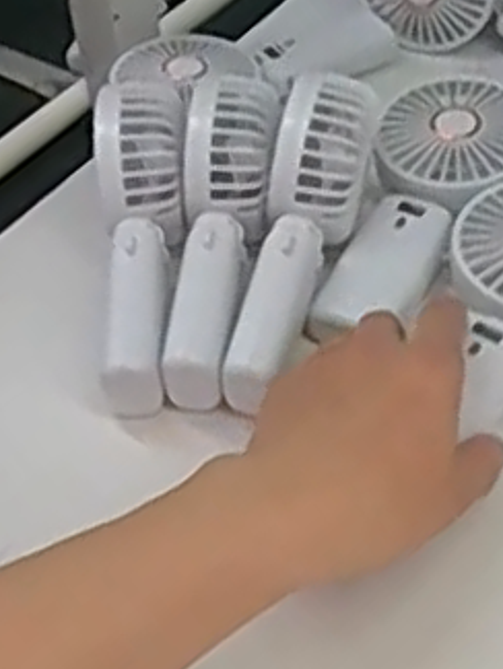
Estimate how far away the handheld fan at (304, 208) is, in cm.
59.8
